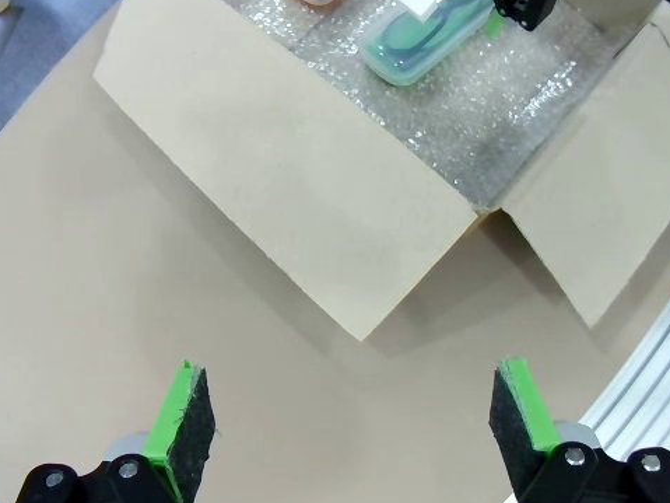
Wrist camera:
(1) How much farther from the camera is the spot at 537,34 than the spot at 267,125?
(a) 6.7 cm
(b) 4.7 cm
Solution: a
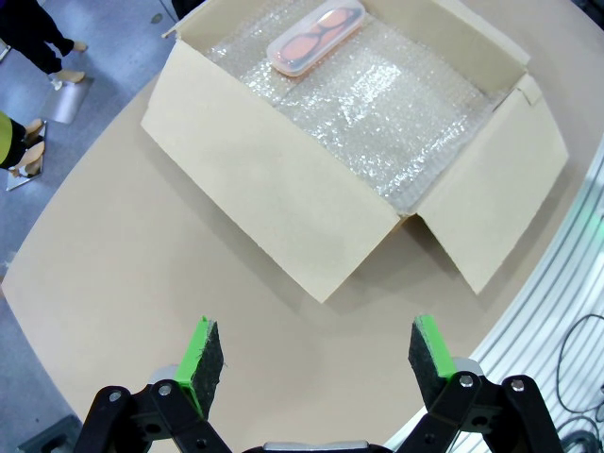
(2) How much farther from the camera is the spot at 26,113 than the spot at 125,149?
(a) 256.5 cm
(b) 53.9 cm
(c) 117.6 cm
(d) 559.6 cm
Solution: c
